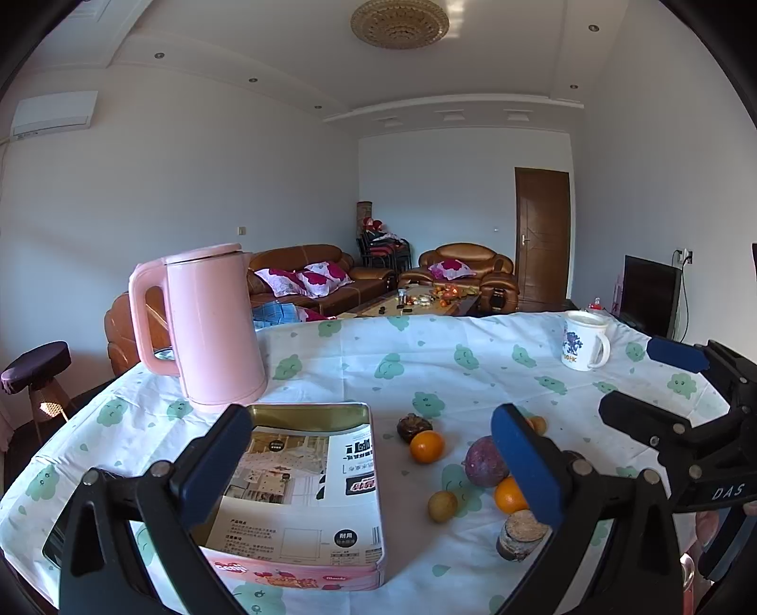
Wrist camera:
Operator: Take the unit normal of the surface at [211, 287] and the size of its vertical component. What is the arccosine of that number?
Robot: roughly 89°
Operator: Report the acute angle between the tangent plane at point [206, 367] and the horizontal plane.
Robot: roughly 83°
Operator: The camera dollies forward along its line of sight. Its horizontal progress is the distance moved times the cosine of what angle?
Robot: roughly 15°
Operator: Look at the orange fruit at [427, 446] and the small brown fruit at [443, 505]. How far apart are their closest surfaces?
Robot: roughly 0.058 metres
